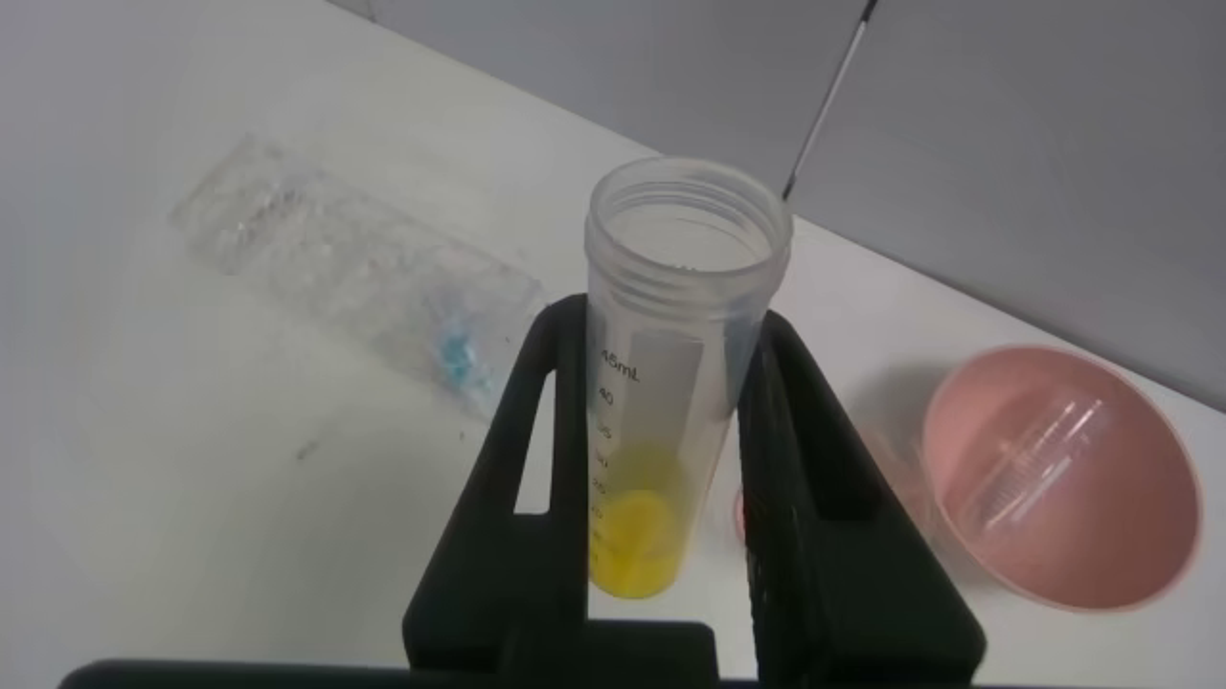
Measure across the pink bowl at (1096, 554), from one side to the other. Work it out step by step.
Physical size: about 13.6 cm
Edges: (978, 562), (1145, 396)
Size in pixels = sqrt((1145 - 978)^2 + (562 - 396)^2) = 235 px
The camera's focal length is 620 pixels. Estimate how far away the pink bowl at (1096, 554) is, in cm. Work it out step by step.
Distance from the camera = focal length * physical size / size in pixels = 620 * 13.6 / 235 = 35.9 cm
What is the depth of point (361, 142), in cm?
51.7
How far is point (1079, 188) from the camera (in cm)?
34.4
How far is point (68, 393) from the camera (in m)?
0.44
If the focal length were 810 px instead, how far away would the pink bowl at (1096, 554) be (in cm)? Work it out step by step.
Distance from the camera = focal length * physical size / size in pixels = 810 * 13.6 / 235 = 46.9 cm
